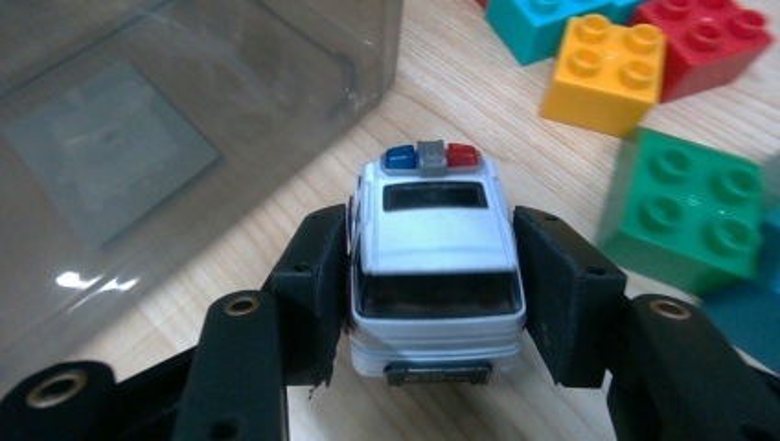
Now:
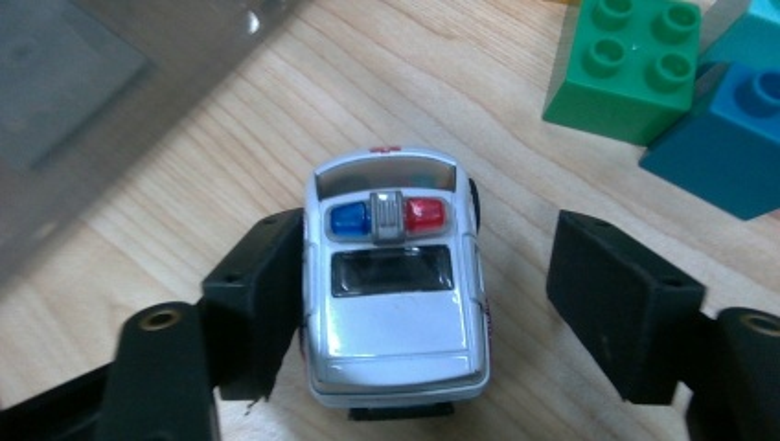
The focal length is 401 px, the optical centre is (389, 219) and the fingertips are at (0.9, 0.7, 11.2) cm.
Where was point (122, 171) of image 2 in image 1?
[180, 261]
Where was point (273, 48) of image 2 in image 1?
[334, 154]
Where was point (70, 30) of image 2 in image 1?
[156, 120]
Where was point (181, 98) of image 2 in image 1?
[244, 194]
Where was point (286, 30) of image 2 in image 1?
[349, 138]
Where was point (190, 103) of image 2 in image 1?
[252, 200]
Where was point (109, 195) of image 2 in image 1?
[165, 283]
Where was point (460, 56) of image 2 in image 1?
[513, 179]
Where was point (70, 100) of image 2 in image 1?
[145, 186]
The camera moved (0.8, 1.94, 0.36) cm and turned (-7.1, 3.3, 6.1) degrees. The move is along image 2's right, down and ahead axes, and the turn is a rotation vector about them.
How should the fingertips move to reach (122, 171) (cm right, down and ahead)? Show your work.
In image 1: (180, 261)
Lens distortion: small
Corrected for the turn = (180, 261) rotated by (7.1, -3.3, -6.1) degrees = (155, 235)
Parallax in y = 235 - 171 = 64 px
Pixels from centre = 235 - 219 = 16 px
Depth = (focal length × move down - pixels from centre × move ahead) / parallax = (401 × 1.94 - 16 × 0.36) / 64 = (777.94 - 5.76) / 64 = 772.18 / 64 = 12.1 cm
Right of the camera = (x - centre x) × depth / focal length = (122 - 389) × 12.1 / 401 = -8.1 cm
Down from the camera = (y - centre y) × depth / focal length = (171 - 219) × 12.1 / 401 = -1.4 cm
From the fingertips = (right, down, depth) - fingertips = (-8.1, -1.4, 12.1) - (0.9, 0.7, 11.2) = (-9.0, -2.1, 0.9) cm
Would the fingertips close on that exact spot? no
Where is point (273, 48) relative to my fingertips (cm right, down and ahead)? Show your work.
In image 1: (334, 154)
Lens distortion: small
Corrected for the turn = (334, 154) rotated by (7.1, -3.3, -6.1) degrees = (299, 109)
Parallax in y = 109 - 48 = 61 px
Pixels from centre = 109 - 219 = -110 px
Depth = (focal length × move down - pixels from centre × move ahead) / parallax = (401 × 1.94 - (-110) × 0.36) / 61 = (777.94 - (-39.6)) / 61 = 817.54 / 61 = 13.4 cm
Right of the camera = (x - centre x) × depth / focal length = (273 - 389) × 13.4 / 401 = -3.9 cm
Down from the camera = (y - centre y) × depth / focal length = (48 - 219) × 13.4 / 401 = -5.7 cm
From the fingertips = (right, down, depth) - fingertips = (-3.9, -5.7, 13.4) - (0.9, 0.7, 11.2) = (-4.8, -6.4, 2.2) cm
Would the fingertips close on that exact spot? no
